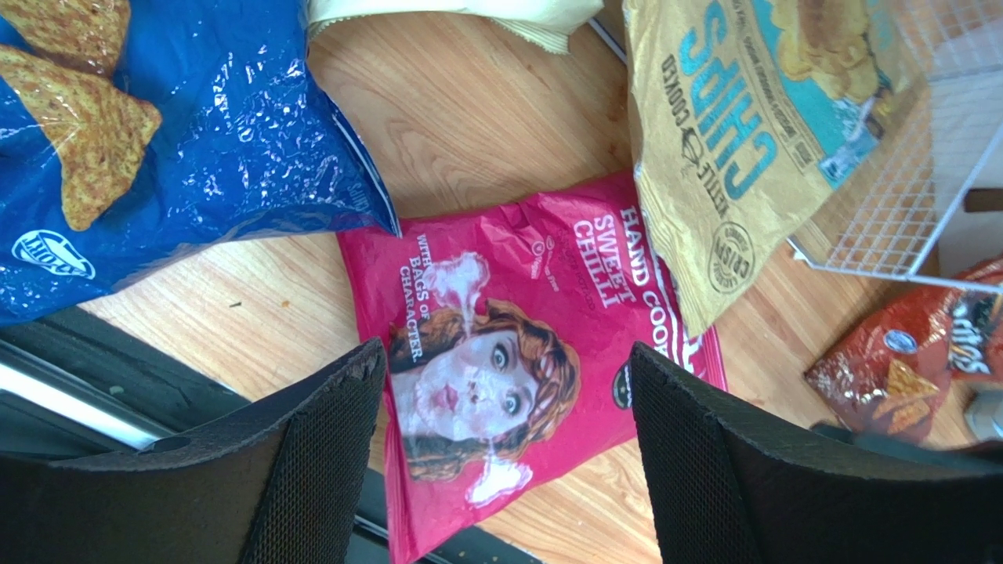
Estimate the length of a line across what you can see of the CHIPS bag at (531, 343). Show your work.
Actual span: about 16.4 cm
Opposite edges: (502, 206), (560, 475)
Span in the image = sqrt((560 - 502)^2 + (475 - 206)^2) = 275 px
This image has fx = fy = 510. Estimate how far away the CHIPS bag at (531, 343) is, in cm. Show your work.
Distance from the camera = focal length * actual span / span in the image = 510 * 16.4 / 275 = 30.4 cm
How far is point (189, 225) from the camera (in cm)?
20.4
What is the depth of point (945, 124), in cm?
44.8
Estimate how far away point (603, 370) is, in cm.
30.1
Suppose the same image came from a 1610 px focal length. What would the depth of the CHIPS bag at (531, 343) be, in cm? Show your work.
Distance from the camera = focal length * actual span / span in the image = 1610 * 16.4 / 275 = 96.0 cm
